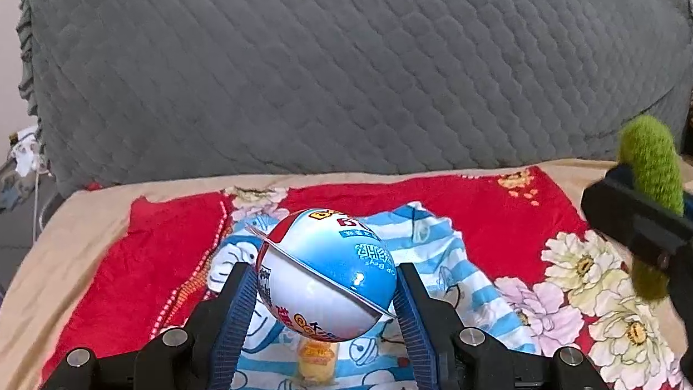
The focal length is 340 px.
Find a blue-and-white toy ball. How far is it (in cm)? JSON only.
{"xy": [331, 296], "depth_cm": 9.9}
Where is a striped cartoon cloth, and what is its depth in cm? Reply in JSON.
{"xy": [374, 369], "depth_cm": 33.2}
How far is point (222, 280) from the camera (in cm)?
38.5
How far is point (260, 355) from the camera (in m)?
0.352
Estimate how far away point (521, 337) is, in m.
0.286
